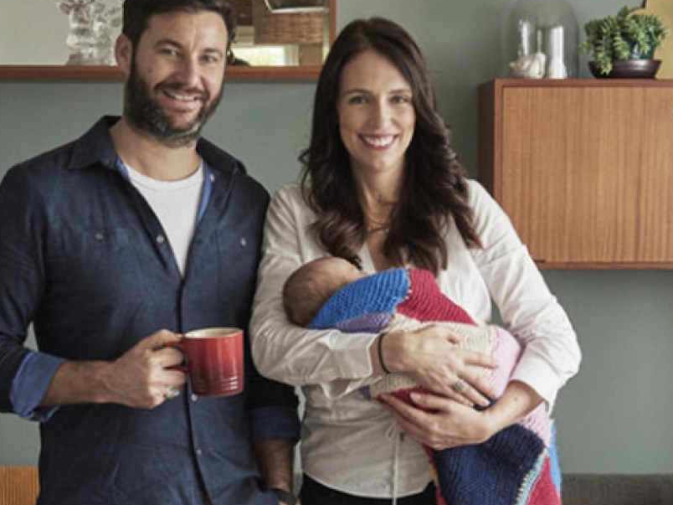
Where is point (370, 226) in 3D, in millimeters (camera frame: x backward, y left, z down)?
(-2016, -57, -43)

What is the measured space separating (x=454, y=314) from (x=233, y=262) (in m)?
0.36

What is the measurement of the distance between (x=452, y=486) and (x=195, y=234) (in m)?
0.56

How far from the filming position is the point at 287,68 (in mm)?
3021

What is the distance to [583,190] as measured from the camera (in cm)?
305

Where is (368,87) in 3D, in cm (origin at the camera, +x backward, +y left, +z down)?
(-195, -5, -27)

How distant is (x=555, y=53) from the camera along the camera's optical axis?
3124 millimetres

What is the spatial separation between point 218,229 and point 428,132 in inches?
15.3

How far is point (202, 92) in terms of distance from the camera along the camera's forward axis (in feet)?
6.21

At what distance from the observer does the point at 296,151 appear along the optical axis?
328cm

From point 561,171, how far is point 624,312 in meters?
0.54

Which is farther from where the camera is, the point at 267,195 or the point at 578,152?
the point at 578,152

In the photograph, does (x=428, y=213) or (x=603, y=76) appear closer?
(x=428, y=213)

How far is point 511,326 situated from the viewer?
1.99 meters

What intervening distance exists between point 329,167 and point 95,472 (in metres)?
0.64

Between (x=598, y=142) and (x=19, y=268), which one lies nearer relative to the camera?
(x=19, y=268)

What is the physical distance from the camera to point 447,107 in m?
3.27

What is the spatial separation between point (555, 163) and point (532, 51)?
0.32 metres

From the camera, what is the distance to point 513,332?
78.4 inches

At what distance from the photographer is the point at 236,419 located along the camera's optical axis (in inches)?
76.4

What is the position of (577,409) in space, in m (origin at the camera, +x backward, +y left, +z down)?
(-3.37, -0.68, 0.44)
